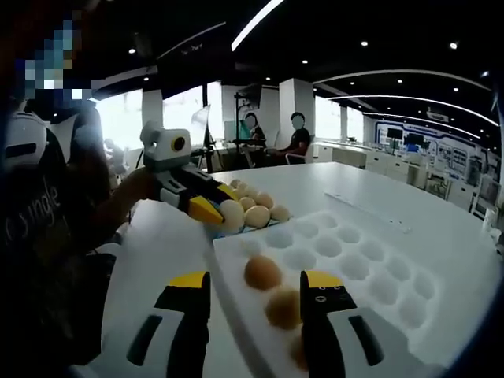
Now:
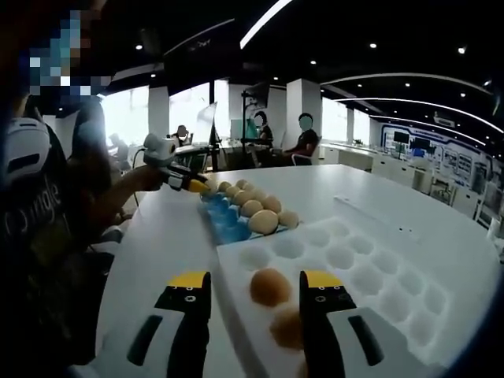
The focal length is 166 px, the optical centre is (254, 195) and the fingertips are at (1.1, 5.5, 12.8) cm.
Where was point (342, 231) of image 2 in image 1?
[331, 223]
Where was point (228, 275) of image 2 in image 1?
[225, 267]
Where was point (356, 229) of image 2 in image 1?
[344, 221]
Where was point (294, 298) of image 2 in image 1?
[285, 282]
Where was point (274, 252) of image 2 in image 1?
[266, 243]
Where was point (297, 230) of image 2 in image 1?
[288, 223]
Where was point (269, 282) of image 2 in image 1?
[261, 267]
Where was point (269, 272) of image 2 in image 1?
[261, 259]
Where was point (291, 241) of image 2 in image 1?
[282, 233]
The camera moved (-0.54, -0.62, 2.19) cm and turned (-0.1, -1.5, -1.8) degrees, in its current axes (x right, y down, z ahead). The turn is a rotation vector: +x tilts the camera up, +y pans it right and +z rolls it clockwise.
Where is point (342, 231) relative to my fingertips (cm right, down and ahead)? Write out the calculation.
Match in image 1: (331, 223)
Lens distortion: too large to triangulate
Depth by eye ≈ 24.9 cm
Right of the camera ≈ 14.9 cm
Down from the camera ≈ 6.2 cm
Offset = (right, down, depth) − fingertips = (14.9, 6.2, 24.9) − (1.1, 5.5, 12.8) = (13.8, 0.7, 12.1) cm
Between the fingers? no
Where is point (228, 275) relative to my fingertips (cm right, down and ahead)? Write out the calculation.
Match in image 1: (225, 267)
Lens distortion: too large to triangulate
Depth by eye ≈ 17.6 cm
Right of the camera ≈ -3.0 cm
Down from the camera ≈ 9.3 cm
Offset = (right, down, depth) − fingertips = (-3.0, 9.3, 17.6) − (1.1, 5.5, 12.8) = (-4.1, 3.8, 4.8) cm
Between the fingers? no
